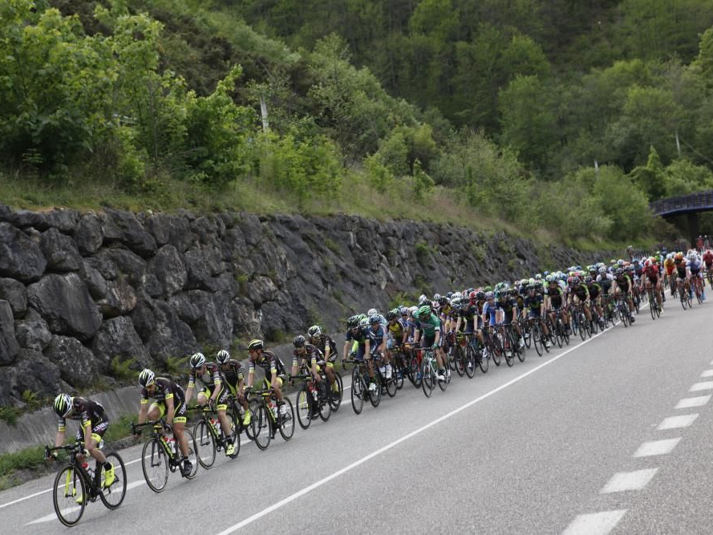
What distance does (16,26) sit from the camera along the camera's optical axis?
18835 millimetres

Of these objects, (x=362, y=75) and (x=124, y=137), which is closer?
(x=124, y=137)

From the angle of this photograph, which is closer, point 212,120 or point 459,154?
point 212,120

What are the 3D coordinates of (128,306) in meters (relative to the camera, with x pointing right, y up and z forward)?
(-5.23, -0.90, 18.59)

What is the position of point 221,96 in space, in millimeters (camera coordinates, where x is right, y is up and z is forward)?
(-4180, 5300, 25174)

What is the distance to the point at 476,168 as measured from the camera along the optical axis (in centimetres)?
5626

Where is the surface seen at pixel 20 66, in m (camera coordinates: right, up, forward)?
(-7.97, 4.77, 19.15)

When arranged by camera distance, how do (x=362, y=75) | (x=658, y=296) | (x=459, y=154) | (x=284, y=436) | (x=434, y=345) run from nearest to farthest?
(x=284, y=436)
(x=434, y=345)
(x=658, y=296)
(x=459, y=154)
(x=362, y=75)

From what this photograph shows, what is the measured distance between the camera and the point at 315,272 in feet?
90.3

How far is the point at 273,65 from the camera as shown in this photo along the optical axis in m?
55.2

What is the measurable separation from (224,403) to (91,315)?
19.3 feet

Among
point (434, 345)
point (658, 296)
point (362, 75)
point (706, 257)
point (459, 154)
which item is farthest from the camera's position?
point (362, 75)

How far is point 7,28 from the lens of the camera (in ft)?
61.3

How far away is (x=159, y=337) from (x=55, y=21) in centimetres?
827

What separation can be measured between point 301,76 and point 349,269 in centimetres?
3069

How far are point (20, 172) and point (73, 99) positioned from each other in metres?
2.20

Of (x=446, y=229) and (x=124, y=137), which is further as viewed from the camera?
(x=446, y=229)

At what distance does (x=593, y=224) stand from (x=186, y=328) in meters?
55.8

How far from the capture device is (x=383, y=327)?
58.0ft

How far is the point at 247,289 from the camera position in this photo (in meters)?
23.5

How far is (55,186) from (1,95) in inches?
97.9

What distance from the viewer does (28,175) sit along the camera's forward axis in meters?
19.4

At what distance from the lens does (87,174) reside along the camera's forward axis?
69.6 ft
